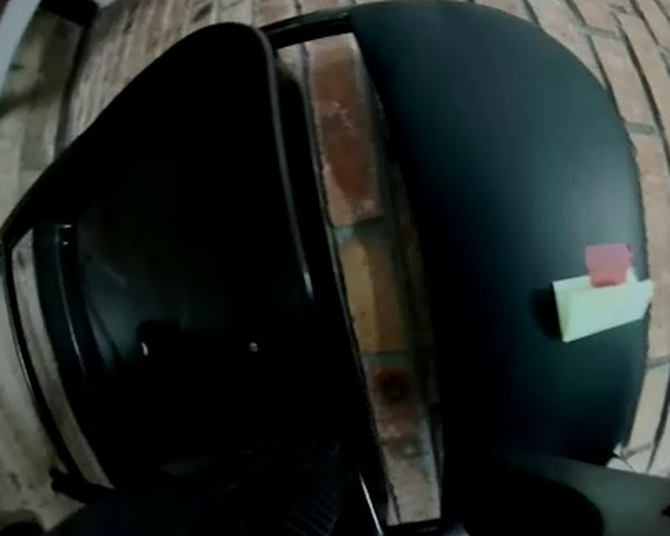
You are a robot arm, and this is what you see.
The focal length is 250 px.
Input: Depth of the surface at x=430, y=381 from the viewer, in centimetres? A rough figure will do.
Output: approximately 20 cm
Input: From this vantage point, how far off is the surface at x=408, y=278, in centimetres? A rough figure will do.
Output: approximately 20 cm
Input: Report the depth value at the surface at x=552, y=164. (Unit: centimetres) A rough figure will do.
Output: approximately 13 cm
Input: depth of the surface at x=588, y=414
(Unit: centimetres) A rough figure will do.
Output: approximately 11 cm
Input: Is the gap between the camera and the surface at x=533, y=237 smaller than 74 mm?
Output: no
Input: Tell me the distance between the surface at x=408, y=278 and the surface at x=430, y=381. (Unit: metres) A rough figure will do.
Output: approximately 0.10 m
